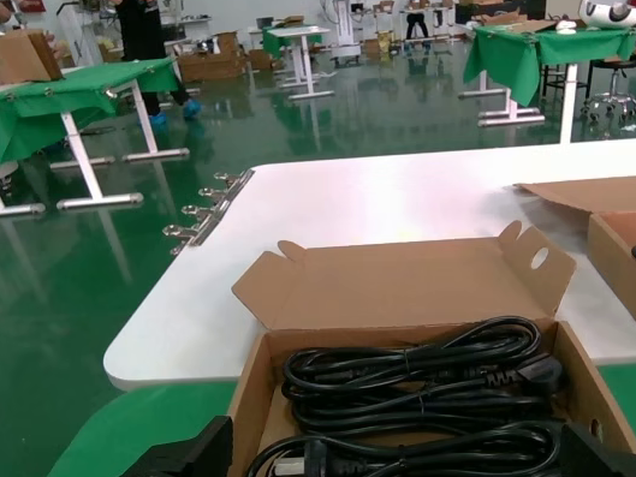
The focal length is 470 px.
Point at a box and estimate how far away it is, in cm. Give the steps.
Position in the image: (23, 55)
Edge pixels: (24, 31), (28, 81)
Size in the image = sqrt((28 - 24)^2 + (81 - 31)^2) = 50 px
Physical size: about 25.5 cm
Depth = focal length * physical size / size in the image = 470 * 25.5 / 50 = 239.7 cm
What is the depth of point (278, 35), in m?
4.912
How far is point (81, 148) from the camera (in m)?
2.667
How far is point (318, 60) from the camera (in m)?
6.126
